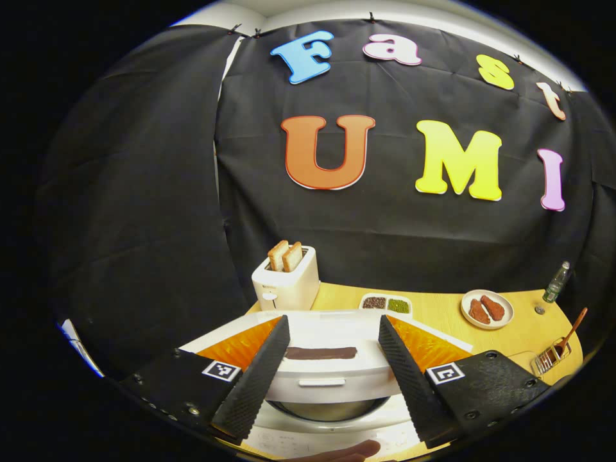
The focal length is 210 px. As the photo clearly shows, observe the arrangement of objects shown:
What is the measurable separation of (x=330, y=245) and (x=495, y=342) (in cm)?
66.4

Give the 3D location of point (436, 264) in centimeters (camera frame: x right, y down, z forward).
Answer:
(46.8, 14.3, 63.8)

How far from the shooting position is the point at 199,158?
0.621 m

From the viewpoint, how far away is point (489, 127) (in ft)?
1.370

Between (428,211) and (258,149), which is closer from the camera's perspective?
(428,211)

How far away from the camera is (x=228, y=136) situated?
0.671 meters

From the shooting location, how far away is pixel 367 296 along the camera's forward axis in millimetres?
581

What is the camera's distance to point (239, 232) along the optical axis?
2.686 feet

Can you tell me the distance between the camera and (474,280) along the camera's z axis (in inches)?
23.60

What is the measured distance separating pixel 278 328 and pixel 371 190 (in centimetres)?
60.0

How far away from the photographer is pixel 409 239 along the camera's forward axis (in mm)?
643

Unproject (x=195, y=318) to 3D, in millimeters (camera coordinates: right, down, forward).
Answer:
(-476, 389, 667)

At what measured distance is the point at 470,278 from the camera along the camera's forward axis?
60.5cm

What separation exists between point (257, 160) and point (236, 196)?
0.598 feet

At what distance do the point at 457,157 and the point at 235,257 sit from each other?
0.966 meters

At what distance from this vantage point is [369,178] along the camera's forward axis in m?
0.626

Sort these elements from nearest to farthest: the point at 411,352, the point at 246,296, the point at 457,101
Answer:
the point at 411,352 → the point at 457,101 → the point at 246,296

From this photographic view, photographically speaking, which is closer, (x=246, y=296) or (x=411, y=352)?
(x=411, y=352)

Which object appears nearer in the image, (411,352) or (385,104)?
(411,352)

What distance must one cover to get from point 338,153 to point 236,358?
2.209 feet

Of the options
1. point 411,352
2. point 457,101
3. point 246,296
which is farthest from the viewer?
point 246,296

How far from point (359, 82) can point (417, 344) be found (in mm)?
803

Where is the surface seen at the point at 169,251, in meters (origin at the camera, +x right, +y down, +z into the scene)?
(-0.482, 0.073, 0.582)
